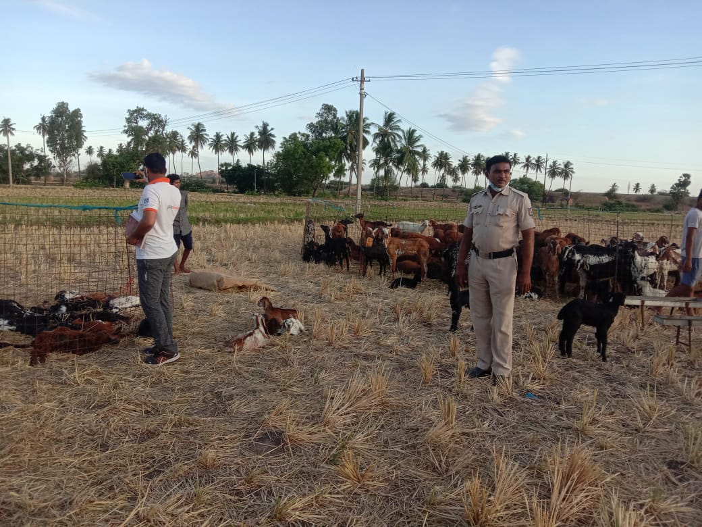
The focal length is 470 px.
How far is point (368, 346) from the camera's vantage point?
596 centimetres

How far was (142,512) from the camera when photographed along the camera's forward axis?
9.12 ft

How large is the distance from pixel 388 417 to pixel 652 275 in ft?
21.6

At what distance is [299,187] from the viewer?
6109 cm

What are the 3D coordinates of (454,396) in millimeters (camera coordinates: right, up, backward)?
(1009, -1292, -4539)

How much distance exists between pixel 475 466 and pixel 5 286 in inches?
350

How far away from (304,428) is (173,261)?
243 centimetres

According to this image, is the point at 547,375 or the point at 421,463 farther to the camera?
the point at 547,375

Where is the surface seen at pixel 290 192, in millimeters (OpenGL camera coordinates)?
(-8046, 9484, -62062)

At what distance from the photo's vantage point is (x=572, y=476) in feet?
10.1

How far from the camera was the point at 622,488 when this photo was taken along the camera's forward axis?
10.3 feet

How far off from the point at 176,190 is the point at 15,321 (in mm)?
2966

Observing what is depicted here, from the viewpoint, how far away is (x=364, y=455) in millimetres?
3521

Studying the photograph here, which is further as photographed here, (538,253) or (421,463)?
(538,253)

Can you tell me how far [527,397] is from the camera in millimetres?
4516

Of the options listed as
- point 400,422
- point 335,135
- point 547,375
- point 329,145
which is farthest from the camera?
point 335,135

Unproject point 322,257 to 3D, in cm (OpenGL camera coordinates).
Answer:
(-73, 16, -1186)

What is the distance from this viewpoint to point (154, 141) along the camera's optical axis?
6906cm

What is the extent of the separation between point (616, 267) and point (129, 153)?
67.1 metres

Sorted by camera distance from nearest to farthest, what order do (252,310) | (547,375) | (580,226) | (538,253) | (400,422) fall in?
(400,422) → (547,375) → (252,310) → (538,253) → (580,226)

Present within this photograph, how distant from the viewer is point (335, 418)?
3930mm

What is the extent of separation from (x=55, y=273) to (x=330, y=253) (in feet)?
19.1
